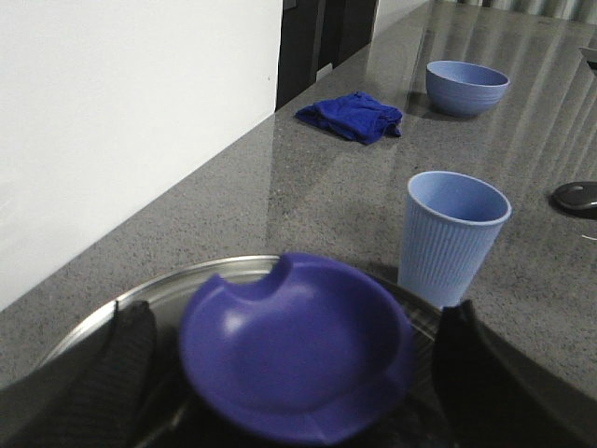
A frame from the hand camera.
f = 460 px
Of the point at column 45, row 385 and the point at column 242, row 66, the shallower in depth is the point at column 45, row 385.
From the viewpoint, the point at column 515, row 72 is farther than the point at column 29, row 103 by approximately 34.0 inches.
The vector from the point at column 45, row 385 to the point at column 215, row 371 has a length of 1.8 inches.
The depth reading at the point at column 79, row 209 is 16.2 inches.
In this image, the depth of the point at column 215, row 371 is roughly 4.6 inches.
